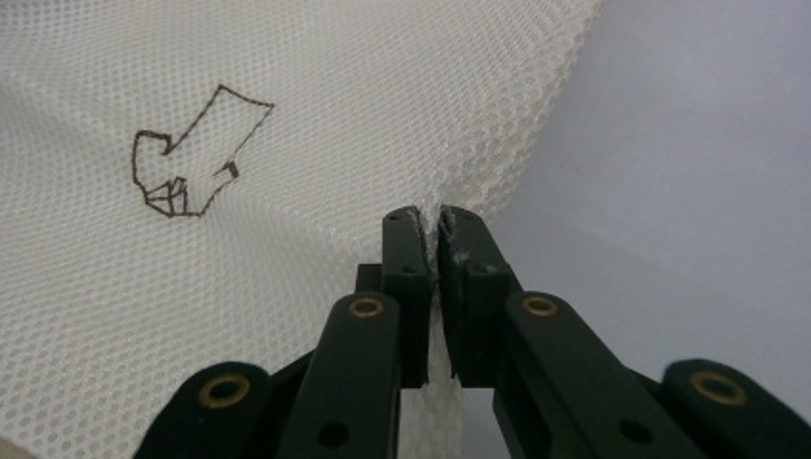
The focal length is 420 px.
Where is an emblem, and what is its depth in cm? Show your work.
Position in the image: (190, 152)
Edges: (156, 211), (223, 86)
Size in the image = sqrt((223 - 156)^2 + (211 - 86)^2) = 142 px
Physical size: about 6.4 cm
Distance from the camera = focal length * physical size / size in the image = 420 * 6.4 / 142 = 18.9 cm
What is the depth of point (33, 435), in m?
0.113
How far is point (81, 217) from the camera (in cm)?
17.4
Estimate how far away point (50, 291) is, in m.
0.147
